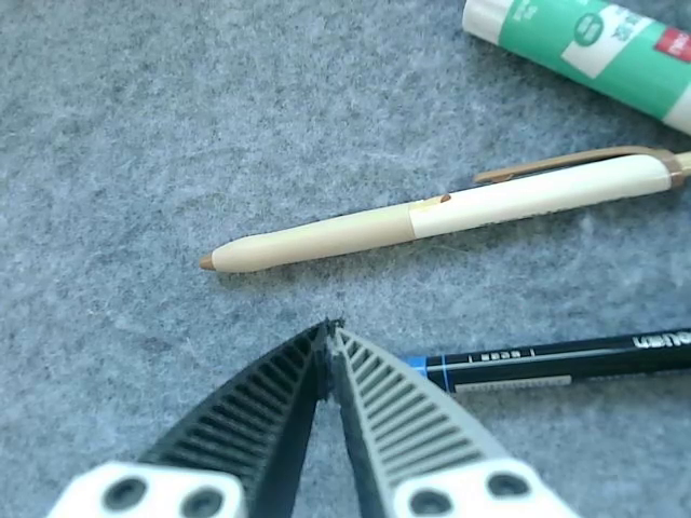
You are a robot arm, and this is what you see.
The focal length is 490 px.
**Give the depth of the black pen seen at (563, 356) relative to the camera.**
The camera is 5 inches from the black pen seen at (563, 356).

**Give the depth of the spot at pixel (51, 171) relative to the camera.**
The camera is 7 inches from the spot at pixel (51, 171).

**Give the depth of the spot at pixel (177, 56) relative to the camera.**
The camera is 7 inches from the spot at pixel (177, 56).

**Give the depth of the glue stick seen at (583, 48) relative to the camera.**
The camera is 5 inches from the glue stick seen at (583, 48).

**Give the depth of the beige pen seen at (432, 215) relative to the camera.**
The camera is 5 inches from the beige pen seen at (432, 215).

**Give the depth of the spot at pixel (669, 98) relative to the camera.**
The camera is 5 inches from the spot at pixel (669, 98).

